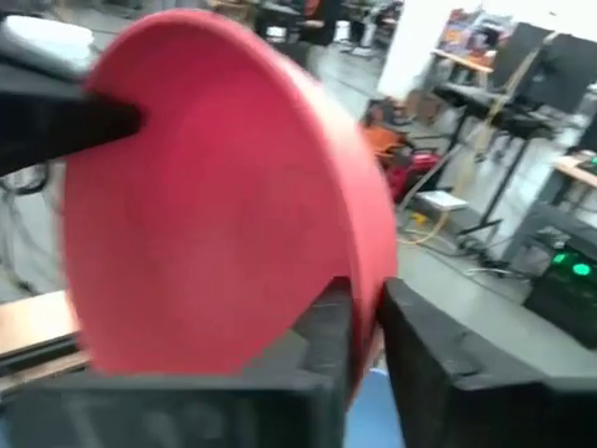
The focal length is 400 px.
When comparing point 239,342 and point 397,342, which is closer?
point 397,342

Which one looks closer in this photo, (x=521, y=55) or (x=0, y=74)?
(x=0, y=74)

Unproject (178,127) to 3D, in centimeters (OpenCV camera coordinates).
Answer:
(-5.3, -4.3, 18.3)

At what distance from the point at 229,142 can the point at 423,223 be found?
2.991 meters

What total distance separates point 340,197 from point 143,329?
12.9cm

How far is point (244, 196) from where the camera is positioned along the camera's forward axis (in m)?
0.187

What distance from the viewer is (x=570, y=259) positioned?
2257 millimetres

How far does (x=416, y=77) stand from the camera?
5116 millimetres

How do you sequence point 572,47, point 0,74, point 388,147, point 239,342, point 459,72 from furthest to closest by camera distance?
point 459,72
point 388,147
point 572,47
point 239,342
point 0,74

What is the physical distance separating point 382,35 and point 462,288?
4206mm

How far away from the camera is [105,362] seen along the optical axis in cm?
16.4

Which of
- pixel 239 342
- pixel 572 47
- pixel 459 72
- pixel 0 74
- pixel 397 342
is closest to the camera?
pixel 397 342

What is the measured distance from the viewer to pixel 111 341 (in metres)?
0.170

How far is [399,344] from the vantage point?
3.19 inches

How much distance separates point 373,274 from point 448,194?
3.294 meters

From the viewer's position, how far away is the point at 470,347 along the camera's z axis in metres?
0.064

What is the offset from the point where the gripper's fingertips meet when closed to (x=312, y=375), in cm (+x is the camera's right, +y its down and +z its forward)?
(-1.7, 0.3, -4.9)

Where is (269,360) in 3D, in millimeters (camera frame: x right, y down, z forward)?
(-5, 22, 64)

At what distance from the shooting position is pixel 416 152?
10.436 ft

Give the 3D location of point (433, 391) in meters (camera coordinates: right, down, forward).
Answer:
(0.022, 0.027, 0.063)

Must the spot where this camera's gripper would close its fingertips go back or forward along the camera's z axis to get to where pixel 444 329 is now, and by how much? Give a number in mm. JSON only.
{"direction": "back", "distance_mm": 36}

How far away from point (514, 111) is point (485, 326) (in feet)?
4.463

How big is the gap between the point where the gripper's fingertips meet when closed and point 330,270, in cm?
4.7

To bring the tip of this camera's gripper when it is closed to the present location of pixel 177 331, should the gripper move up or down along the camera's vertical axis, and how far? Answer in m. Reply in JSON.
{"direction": "down", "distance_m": 0.028}

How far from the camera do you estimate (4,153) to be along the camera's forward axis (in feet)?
0.472

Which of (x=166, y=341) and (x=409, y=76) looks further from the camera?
(x=409, y=76)

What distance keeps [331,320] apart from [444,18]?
561.6 centimetres
